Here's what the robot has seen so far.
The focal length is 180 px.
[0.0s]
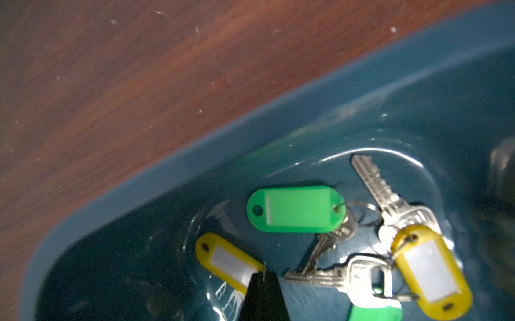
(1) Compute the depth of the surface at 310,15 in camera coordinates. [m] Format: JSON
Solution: {"value_m": 0.078}
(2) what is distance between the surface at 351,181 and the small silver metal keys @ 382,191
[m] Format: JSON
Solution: {"value_m": 0.013}
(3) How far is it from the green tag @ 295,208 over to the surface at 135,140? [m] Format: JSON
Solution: {"value_m": 0.097}
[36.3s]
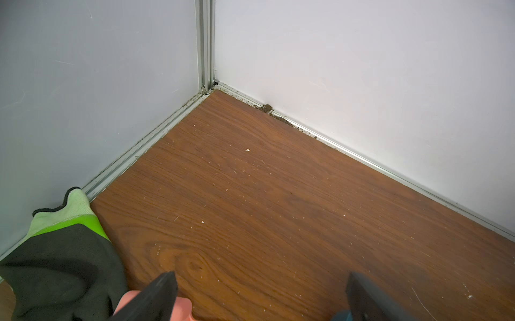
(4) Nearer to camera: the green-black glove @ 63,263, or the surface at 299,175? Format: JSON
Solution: {"value": "green-black glove @ 63,263"}
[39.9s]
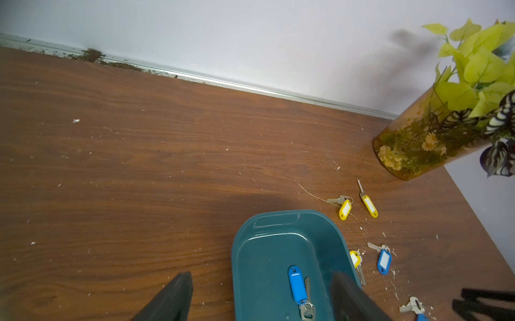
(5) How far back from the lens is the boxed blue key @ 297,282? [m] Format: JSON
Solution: {"value_m": 0.269}
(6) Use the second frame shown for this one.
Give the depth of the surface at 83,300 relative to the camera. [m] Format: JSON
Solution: {"value_m": 0.205}
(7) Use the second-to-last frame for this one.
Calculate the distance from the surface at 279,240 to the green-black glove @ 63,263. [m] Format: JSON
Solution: {"value_m": 0.293}
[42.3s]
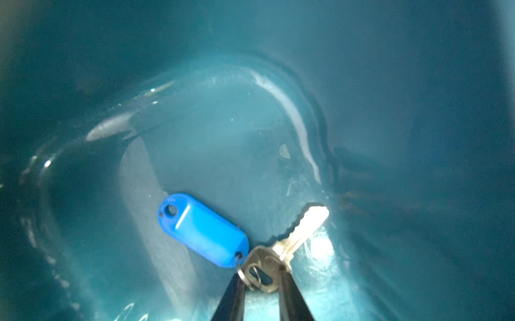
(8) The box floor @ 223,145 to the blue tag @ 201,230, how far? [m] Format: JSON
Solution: {"value_m": 0.037}
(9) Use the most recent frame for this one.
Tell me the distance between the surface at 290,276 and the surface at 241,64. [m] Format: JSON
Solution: {"value_m": 0.091}
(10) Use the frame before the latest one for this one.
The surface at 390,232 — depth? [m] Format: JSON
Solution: {"value_m": 0.382}
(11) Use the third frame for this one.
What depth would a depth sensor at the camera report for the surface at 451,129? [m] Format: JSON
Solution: {"value_m": 0.367}
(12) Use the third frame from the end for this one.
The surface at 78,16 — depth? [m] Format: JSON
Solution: {"value_m": 0.234}
